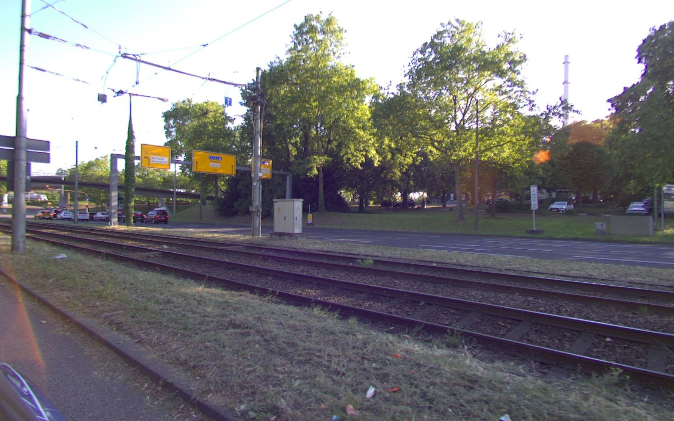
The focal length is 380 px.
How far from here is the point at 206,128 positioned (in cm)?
5612

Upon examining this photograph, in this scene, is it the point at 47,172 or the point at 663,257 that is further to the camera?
the point at 47,172

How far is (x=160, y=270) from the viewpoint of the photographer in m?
9.38

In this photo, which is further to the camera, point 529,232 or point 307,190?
point 307,190

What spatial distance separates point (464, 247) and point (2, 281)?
15.6 m

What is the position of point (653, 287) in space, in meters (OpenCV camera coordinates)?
(6.25, 1.47, 7.58)

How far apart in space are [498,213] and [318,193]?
2335 cm

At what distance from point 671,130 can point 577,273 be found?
2084 cm

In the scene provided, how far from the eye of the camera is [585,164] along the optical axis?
56.5 meters

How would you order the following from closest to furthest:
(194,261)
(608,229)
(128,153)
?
(194,261), (608,229), (128,153)

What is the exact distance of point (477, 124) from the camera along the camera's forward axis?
94.9ft

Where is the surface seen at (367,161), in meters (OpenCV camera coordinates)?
(3.73, -5.86, 46.56)

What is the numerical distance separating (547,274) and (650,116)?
22162mm

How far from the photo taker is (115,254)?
13010 mm

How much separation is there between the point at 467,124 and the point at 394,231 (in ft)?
33.6

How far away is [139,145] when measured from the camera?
31073mm

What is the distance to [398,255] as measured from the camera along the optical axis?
1191 centimetres

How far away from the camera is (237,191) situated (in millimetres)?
52107

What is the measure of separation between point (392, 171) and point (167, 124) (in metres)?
46.0

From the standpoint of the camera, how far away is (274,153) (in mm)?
47396

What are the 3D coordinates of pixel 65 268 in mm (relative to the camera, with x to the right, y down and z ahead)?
(-5936, 1220, 8191)

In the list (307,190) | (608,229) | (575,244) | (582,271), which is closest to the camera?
(582,271)

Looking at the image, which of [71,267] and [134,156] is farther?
[134,156]
